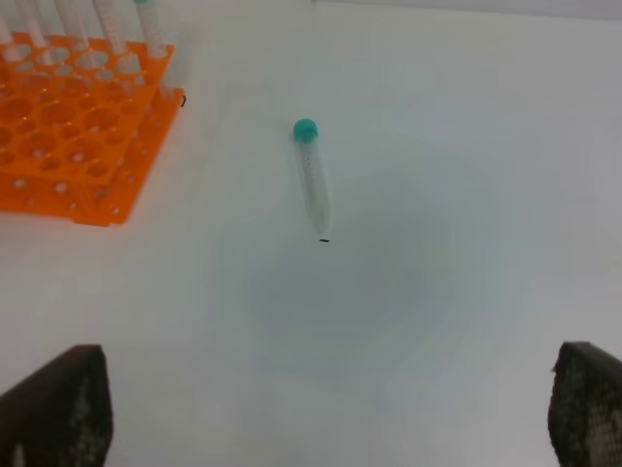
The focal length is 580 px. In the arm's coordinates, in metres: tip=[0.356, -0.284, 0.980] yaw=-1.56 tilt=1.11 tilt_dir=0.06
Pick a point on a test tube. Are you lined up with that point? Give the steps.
Test tube: at (313, 185)
Spot straight below the gripper: below the image
Offset right in the image ≈ -0.024 m
Offset up in the image ≈ 0.311 m
Image right, in the arm's axes = (cos(yaw), sin(yaw)) = (cos(-1.56), sin(-1.56)) = (0.011, -1.000)
Image up, in the arm's axes = (-sin(yaw), cos(yaw)) = (1.000, 0.011)
Move = offset right * image right + offset up * image up = -0.024 * (0.011, -1.000) + 0.311 * (1.000, 0.011) = (0.311, 0.027) m
New position = tip + move = (0.356, -0.284) + (0.311, 0.027) = (0.667, -0.257) m
Length of the move = sqrt(0.311^2 + 0.027^2) = 0.312 m
Lined up (within 0.02 m)? 0.312 >= 0.02, so no
